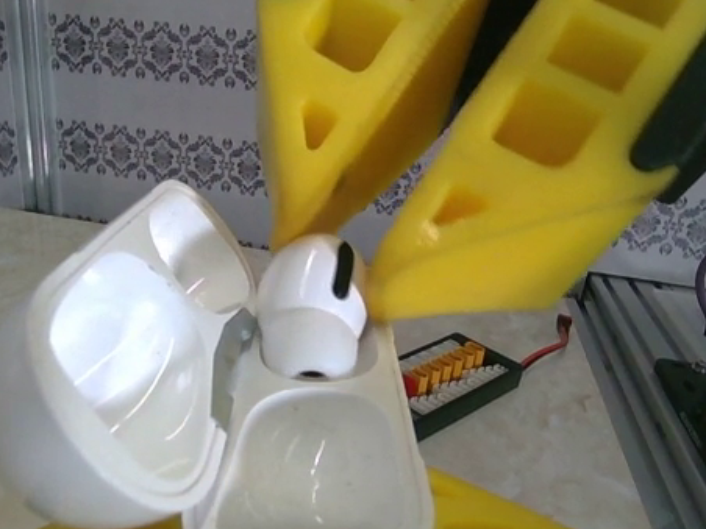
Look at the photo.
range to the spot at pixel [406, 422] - 7cm.
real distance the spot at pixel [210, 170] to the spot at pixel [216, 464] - 76cm.
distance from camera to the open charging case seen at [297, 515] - 6cm.
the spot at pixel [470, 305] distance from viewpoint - 9cm.
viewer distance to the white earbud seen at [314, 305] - 8cm.
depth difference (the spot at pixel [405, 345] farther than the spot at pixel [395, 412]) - 47cm.
